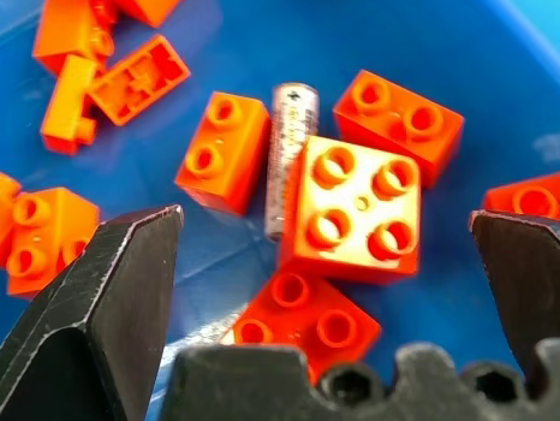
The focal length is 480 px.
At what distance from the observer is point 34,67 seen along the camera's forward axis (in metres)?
0.188

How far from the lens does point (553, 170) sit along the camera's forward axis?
12.2 centimetres

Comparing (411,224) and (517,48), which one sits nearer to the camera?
(411,224)

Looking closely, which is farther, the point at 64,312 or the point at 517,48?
the point at 517,48

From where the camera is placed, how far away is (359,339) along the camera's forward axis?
0.368ft

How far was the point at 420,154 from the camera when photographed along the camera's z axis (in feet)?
0.390

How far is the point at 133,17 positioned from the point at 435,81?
11.5cm

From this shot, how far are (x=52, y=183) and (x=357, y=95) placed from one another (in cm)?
10.9

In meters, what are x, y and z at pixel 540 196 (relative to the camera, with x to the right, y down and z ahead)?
(0.059, -0.003, 0.105)

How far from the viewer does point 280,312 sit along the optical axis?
0.388 feet

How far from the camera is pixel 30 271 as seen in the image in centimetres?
12.8

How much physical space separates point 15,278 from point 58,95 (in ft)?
0.203

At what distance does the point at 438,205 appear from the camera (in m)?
0.130

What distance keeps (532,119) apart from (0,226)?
0.158m

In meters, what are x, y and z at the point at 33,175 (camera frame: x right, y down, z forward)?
(-0.087, -0.013, 0.169)

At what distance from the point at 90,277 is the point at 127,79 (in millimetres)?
110

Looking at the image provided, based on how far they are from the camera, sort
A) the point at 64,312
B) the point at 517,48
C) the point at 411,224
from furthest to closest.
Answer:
the point at 517,48
the point at 411,224
the point at 64,312

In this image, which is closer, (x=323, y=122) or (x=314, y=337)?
(x=314, y=337)

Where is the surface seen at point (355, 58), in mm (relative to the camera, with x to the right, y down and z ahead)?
(25, -50, 154)

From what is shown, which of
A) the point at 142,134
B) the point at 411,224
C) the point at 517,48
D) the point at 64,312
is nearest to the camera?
the point at 64,312

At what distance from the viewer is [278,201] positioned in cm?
12.9

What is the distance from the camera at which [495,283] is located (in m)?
0.097
